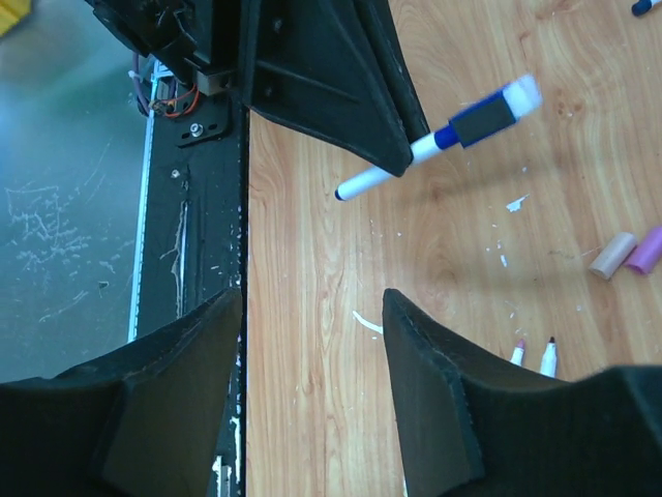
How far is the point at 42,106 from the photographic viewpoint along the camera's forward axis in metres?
0.571

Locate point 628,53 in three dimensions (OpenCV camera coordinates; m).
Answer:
(0.216, -0.139, 0.287)

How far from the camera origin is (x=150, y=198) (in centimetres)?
43.0

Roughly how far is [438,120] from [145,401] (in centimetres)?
31.6

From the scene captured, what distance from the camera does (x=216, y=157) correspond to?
1.350ft

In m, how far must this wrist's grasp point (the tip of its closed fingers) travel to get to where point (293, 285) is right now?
0.194

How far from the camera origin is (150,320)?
0.387 meters

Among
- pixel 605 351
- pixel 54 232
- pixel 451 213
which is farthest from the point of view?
pixel 54 232

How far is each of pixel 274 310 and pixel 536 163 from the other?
0.234 meters

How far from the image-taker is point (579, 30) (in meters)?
0.305

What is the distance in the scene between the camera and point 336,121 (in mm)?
181

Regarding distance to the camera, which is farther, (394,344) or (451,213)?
(451,213)

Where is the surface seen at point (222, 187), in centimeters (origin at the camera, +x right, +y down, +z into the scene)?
(-10.4, -5.7, 39.9)

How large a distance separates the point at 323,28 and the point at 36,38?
700 millimetres

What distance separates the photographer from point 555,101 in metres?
0.298

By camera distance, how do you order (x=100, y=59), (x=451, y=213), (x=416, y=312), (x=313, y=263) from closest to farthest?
(x=416, y=312)
(x=451, y=213)
(x=313, y=263)
(x=100, y=59)

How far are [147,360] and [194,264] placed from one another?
12.53 inches

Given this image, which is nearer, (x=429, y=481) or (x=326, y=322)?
(x=429, y=481)

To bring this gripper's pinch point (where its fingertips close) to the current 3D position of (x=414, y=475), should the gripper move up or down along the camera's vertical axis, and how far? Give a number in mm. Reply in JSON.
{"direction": "down", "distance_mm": 35}

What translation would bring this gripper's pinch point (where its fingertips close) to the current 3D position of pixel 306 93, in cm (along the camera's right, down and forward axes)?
(-0.3, -8.8, 3.2)

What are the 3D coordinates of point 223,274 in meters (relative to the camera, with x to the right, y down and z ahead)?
(-0.096, 0.027, 0.372)

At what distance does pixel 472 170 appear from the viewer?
0.309 meters

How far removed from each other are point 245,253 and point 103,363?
0.292 metres

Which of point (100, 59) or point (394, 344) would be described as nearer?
point (394, 344)

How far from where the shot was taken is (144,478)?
2.89 inches

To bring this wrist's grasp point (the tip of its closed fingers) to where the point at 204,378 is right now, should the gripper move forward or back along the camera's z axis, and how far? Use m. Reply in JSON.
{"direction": "back", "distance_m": 0.045}

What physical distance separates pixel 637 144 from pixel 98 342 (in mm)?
492
